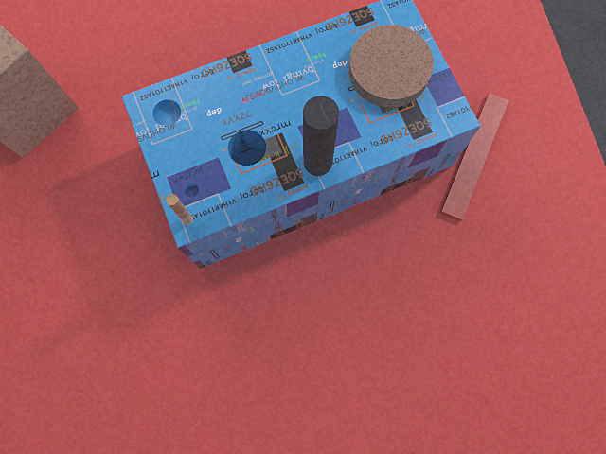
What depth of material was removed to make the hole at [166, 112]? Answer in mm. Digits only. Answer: 7
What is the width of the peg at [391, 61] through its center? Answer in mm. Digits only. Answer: 51
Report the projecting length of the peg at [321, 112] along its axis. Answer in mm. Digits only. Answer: 66
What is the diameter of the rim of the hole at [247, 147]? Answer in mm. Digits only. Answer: 23
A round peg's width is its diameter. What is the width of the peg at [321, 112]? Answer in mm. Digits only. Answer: 18
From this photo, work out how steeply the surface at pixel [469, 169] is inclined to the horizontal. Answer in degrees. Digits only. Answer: 0
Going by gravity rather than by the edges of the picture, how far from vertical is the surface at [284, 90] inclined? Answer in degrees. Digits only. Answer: 90
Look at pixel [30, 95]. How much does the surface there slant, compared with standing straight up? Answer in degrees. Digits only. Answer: 0
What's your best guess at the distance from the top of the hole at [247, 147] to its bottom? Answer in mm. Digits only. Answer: 29
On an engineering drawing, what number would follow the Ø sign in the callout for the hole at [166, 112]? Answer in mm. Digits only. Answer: 18
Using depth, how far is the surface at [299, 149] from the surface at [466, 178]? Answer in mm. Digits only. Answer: 135
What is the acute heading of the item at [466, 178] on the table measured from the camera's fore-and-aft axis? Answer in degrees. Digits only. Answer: 25
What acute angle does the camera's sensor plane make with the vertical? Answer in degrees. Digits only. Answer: 76
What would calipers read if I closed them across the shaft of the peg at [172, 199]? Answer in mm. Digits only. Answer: 6
